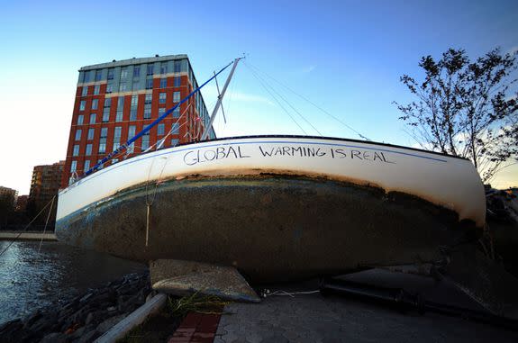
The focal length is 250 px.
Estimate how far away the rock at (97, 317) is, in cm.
365.0
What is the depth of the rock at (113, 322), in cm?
309.6
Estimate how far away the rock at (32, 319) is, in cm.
408.6
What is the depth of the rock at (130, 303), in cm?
417.4
